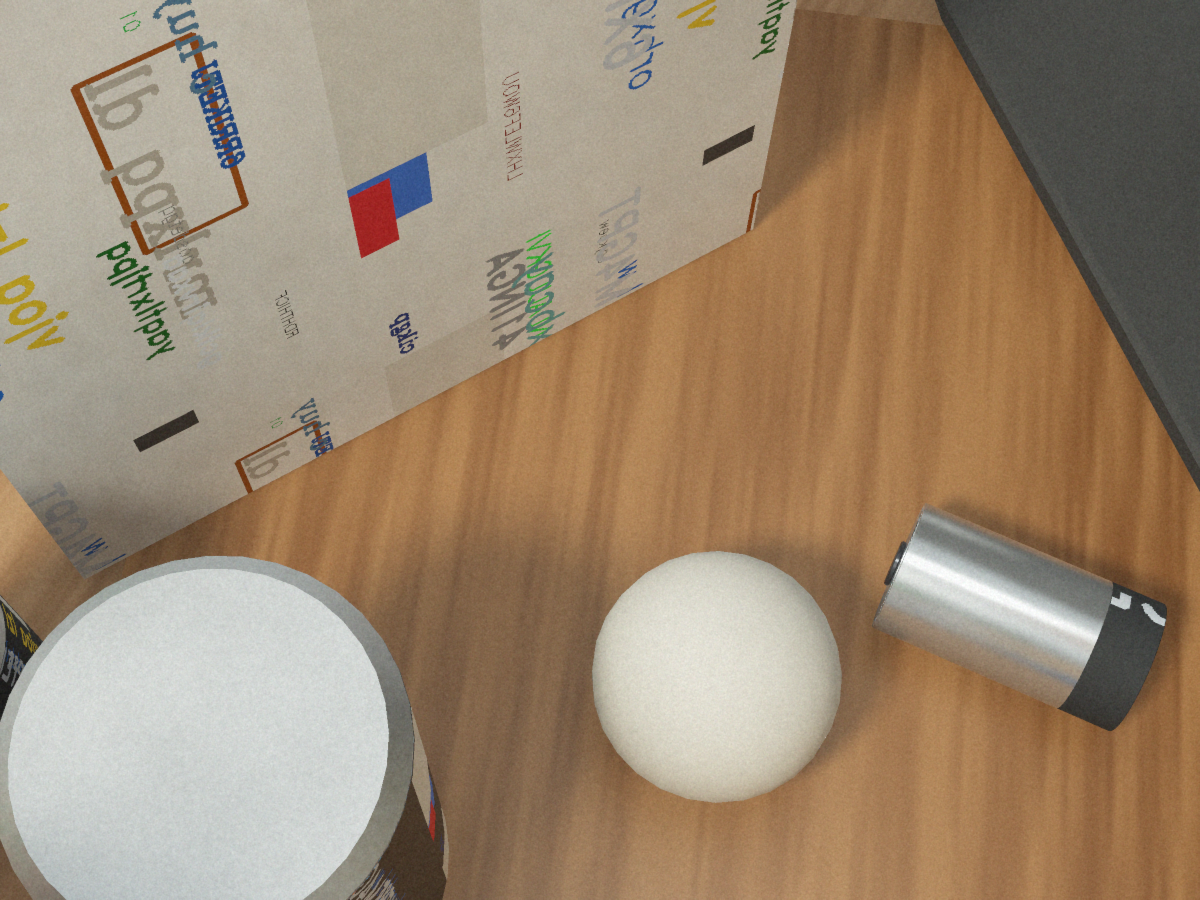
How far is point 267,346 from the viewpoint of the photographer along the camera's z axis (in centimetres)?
38.0

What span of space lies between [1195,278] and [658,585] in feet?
0.599

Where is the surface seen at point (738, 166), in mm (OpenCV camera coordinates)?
(35, -72, 433)

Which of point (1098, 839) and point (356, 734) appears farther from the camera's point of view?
point (1098, 839)

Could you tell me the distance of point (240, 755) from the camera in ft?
0.975

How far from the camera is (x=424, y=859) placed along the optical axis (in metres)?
0.342

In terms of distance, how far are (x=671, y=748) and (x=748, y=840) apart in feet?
0.164

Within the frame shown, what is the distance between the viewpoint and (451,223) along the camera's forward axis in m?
0.379

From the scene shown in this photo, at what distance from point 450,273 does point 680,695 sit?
0.369 feet

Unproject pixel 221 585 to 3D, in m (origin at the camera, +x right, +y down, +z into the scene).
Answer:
(-0.069, 0.025, 0.310)

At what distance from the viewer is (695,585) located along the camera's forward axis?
1.221ft

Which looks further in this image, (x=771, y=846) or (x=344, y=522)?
(x=344, y=522)

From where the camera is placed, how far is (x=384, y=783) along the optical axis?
0.971 ft

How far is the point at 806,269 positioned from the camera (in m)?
0.466

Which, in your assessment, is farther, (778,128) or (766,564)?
(778,128)

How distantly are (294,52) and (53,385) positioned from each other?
0.303 feet

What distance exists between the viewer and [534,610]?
1.393ft
